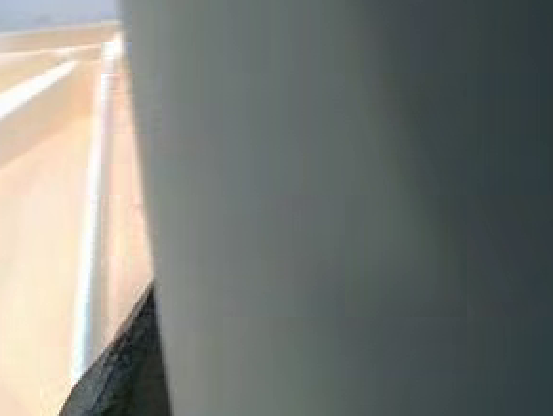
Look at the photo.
- Straight-line distance, the surface at (210, 39) to the surface at (456, 81)? (in centimetres) Leave out the unit.
= 1.8
- In three-dimensional space, how far apart are the surface at (464, 201) and the surface at (550, 220)? (in centimetres) Leave out the unit.
= 0.5
- Let me know the depth of the surface at (456, 81). (in centimetres) Leave out the unit.
= 4.2
- Depth ordering question: the surface at (102, 384) in front of the surface at (464, 201) relative to the camera?
= No.
